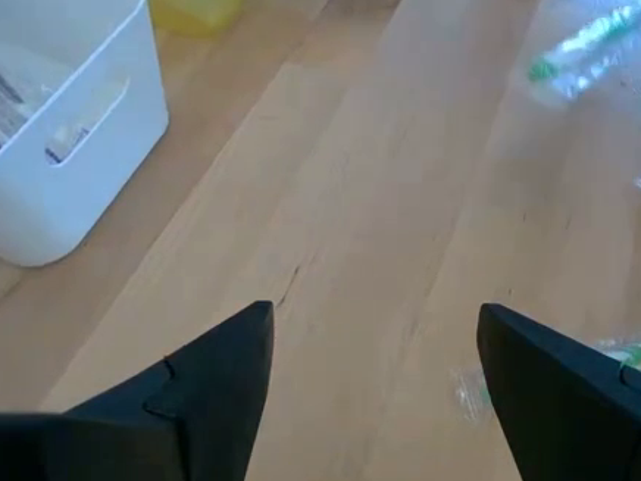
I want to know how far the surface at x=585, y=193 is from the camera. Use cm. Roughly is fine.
27
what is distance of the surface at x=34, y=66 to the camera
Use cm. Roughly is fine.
29
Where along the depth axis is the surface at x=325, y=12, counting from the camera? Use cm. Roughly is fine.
34
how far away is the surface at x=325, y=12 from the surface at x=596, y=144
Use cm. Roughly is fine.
20
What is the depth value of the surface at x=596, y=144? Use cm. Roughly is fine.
29
